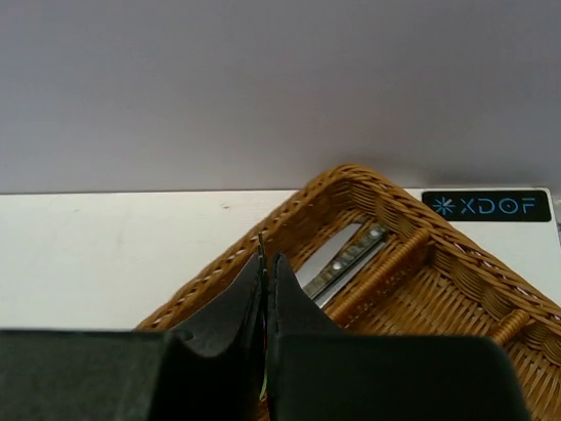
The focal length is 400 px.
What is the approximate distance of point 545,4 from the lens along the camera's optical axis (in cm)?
23.0

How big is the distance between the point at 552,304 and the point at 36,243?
54.4 cm

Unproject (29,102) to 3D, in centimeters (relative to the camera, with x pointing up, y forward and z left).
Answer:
(10.2, 38.3, 23.9)

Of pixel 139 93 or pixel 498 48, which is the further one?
pixel 139 93

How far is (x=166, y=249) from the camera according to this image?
44.4 centimetres

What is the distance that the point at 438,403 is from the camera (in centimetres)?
3.0

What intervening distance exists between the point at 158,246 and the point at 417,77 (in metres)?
0.316

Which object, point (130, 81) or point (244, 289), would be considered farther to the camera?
point (130, 81)

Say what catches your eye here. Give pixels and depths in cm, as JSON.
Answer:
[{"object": "XDOF label", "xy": [484, 205], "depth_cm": 37.1}, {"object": "knife", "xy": [343, 258], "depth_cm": 35.7}]

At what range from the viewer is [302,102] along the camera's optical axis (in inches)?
12.94

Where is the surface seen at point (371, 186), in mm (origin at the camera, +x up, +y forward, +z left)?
(20, 343, -78)

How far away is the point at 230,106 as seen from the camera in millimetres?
345

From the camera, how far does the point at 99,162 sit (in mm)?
454

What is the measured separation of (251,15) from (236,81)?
6.0 centimetres

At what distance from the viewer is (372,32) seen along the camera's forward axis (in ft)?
0.868

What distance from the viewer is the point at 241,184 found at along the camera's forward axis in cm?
44.9

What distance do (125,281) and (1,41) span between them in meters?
0.246

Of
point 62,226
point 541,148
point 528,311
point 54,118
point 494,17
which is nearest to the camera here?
point 494,17
